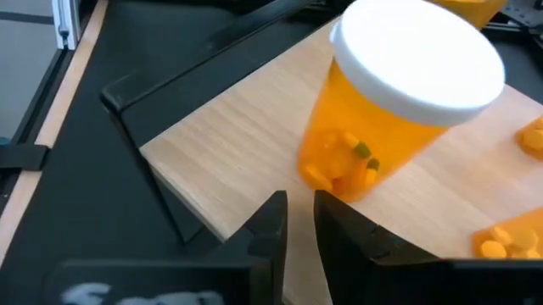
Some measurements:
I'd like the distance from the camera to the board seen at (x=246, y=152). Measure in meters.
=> 0.122
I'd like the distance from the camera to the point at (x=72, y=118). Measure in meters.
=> 0.283
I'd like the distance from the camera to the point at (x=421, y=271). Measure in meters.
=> 0.041
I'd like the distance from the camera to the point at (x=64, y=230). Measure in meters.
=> 0.227
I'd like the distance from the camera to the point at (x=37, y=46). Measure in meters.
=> 0.327
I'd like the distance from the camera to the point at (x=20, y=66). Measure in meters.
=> 0.309
